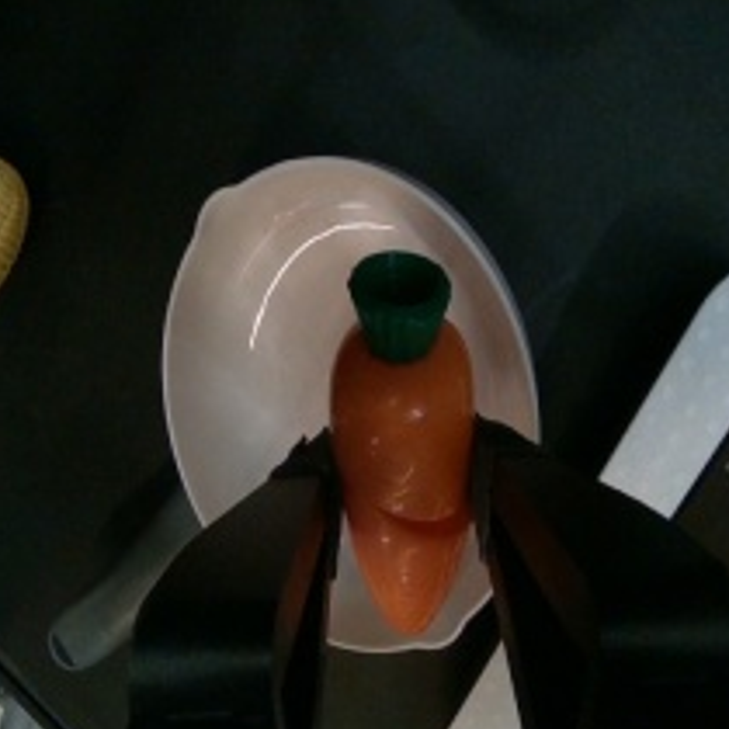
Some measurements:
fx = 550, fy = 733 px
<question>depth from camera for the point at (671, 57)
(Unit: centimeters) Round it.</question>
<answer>16</answer>
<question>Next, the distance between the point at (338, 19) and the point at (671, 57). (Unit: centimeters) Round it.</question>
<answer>10</answer>
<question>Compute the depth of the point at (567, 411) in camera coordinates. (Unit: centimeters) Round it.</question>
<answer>18</answer>
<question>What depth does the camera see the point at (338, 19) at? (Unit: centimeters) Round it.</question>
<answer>17</answer>
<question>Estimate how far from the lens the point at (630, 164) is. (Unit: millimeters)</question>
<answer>163</answer>
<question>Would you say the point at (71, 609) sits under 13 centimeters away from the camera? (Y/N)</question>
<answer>N.</answer>
